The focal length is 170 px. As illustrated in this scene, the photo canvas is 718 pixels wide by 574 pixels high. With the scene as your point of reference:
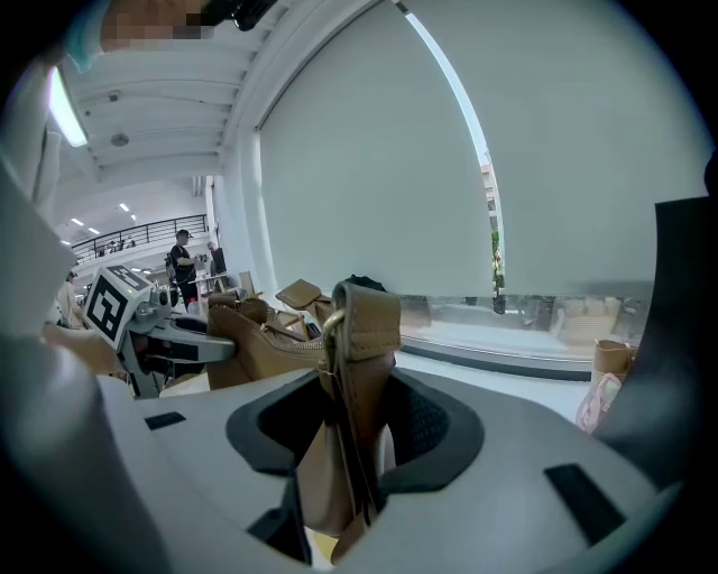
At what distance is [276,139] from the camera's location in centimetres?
115.3

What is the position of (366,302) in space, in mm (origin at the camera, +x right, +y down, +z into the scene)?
(5, 10, 89)

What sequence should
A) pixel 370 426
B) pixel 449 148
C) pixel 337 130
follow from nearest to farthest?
pixel 370 426
pixel 449 148
pixel 337 130

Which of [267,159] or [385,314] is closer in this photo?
[385,314]

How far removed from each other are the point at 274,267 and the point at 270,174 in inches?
35.50

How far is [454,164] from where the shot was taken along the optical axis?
1.623 ft

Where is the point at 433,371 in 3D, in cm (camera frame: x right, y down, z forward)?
(36.4, 42.4, 71.7)

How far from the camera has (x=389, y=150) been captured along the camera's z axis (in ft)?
2.078

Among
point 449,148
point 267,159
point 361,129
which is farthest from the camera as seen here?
point 267,159

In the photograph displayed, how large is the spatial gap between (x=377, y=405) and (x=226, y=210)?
3.000m

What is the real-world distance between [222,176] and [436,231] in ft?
10.334

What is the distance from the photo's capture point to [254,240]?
4.965 ft

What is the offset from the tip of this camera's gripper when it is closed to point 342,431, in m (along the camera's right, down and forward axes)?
(-0.002, 0.039, -0.021)

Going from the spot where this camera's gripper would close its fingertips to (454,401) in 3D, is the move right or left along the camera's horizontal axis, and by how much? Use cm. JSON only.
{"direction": "right", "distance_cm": 5.0}

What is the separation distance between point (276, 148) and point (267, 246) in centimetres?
93.4

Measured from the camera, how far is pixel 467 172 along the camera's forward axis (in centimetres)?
47.8

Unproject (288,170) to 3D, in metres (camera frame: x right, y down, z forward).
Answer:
(-0.536, -0.879, 1.129)

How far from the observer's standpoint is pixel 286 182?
1174mm

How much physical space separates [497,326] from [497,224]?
0.807 metres

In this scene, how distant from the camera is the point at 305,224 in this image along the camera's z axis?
3.713 feet

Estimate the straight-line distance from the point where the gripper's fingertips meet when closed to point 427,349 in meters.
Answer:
0.859

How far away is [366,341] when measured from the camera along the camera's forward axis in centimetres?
8.6

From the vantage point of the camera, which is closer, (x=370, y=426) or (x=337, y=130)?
(x=370, y=426)

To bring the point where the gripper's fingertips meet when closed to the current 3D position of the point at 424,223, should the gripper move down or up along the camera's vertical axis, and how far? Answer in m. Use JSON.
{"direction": "up", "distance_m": 0.297}

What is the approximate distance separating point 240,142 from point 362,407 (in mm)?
2362

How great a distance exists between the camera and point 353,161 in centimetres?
76.3

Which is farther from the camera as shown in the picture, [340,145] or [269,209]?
[269,209]
